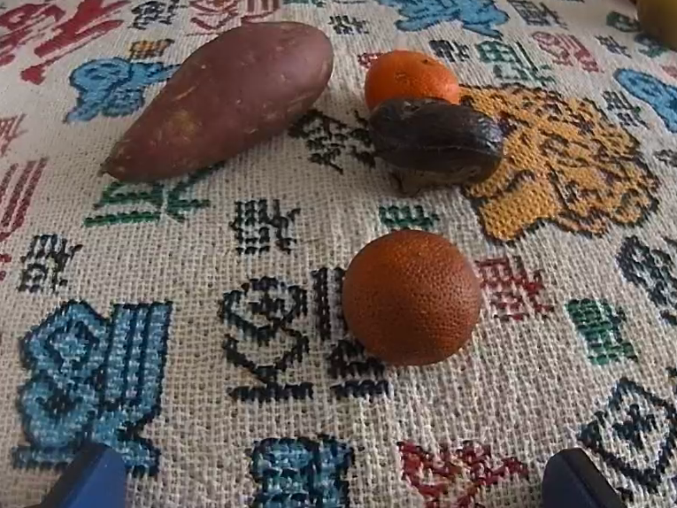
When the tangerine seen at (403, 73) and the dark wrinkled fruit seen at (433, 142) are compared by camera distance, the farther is the tangerine.
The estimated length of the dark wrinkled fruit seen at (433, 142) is 1.5 inches.
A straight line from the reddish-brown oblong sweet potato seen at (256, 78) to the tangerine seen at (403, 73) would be 2.0 inches long.
